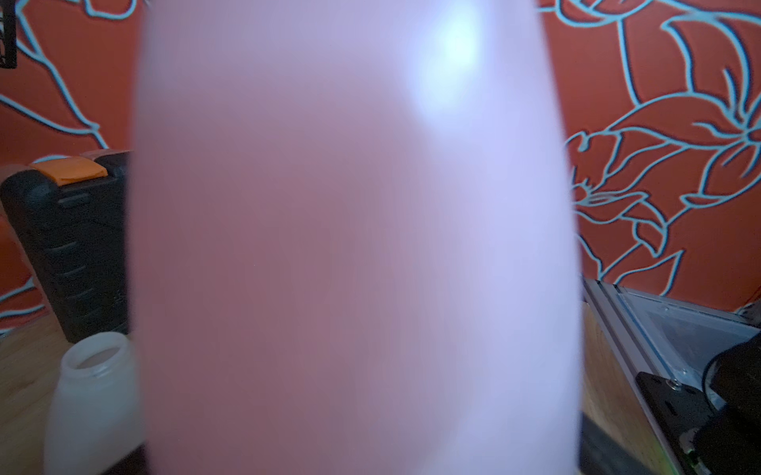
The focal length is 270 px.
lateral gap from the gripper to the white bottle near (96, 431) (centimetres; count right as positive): -15.4
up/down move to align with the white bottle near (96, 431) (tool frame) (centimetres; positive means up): -6.5
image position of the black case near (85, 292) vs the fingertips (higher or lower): higher
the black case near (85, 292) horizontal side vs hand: left
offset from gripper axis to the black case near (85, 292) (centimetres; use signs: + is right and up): (-29.4, -8.1)
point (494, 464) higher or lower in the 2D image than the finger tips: lower
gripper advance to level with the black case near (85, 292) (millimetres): 144
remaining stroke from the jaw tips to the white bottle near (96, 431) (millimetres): 18
